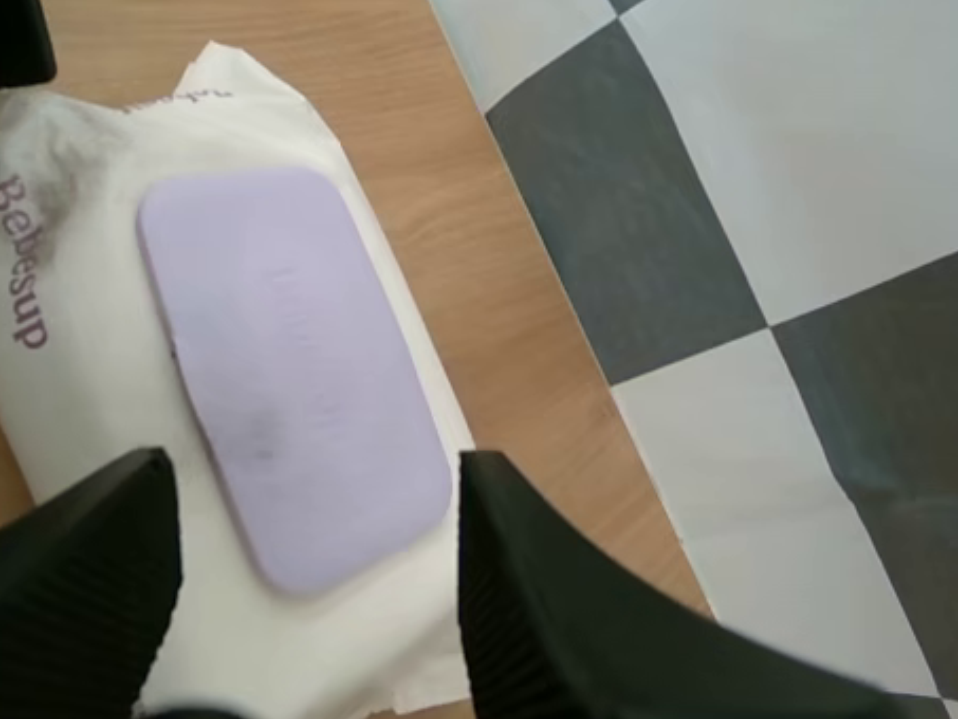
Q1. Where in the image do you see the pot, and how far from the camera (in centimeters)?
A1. This photo doesn't show any pot.

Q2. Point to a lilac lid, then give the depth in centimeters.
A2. (x=295, y=375), 20.9 cm

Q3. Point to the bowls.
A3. I can't tell, because I don't see any bowls.

